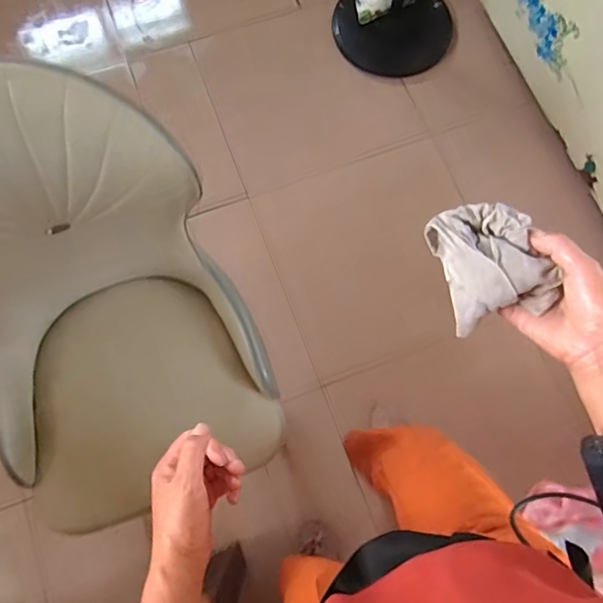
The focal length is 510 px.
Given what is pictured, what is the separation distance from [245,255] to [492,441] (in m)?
1.024

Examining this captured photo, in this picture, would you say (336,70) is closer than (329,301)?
Yes

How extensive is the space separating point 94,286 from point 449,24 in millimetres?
1506

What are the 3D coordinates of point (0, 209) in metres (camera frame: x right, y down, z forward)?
(-0.420, -0.128, 0.707)

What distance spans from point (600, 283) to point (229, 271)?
1105 millimetres

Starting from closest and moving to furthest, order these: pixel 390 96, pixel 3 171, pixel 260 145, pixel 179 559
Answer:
pixel 179 559, pixel 3 171, pixel 390 96, pixel 260 145

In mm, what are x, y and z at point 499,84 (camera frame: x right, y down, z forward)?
(650, -712, 1667)

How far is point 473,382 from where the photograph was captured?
66.46 inches

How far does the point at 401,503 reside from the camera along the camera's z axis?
809 mm

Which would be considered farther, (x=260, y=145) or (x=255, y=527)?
(x=260, y=145)

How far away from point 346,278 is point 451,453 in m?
1.182

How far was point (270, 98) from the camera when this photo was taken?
182.4 centimetres

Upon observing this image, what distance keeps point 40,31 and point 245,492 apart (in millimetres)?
1666

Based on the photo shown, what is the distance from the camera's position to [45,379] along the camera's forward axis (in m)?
0.921

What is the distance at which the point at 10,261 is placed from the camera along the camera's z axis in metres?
0.798

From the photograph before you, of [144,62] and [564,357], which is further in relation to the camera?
[144,62]

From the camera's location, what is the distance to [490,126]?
1627 millimetres

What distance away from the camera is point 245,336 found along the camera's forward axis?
2.965ft

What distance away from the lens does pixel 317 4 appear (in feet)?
5.587

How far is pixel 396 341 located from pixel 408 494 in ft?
3.557

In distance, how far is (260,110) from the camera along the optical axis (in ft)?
6.049

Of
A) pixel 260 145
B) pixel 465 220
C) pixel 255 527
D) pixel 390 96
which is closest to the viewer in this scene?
pixel 465 220

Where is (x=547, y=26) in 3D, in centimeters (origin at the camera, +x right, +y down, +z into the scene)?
(70.9, -79.4, 146.1)
